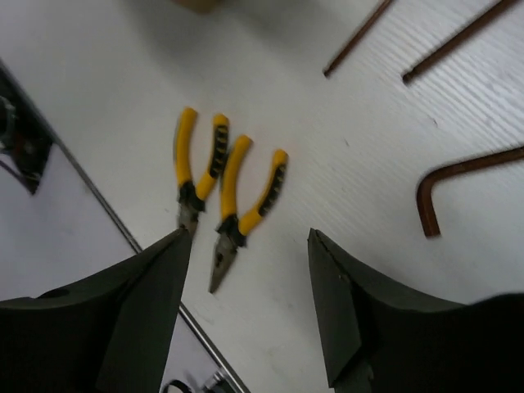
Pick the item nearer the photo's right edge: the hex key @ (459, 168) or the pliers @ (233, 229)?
the hex key
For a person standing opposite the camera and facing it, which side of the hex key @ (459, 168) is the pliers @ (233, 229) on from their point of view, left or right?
right
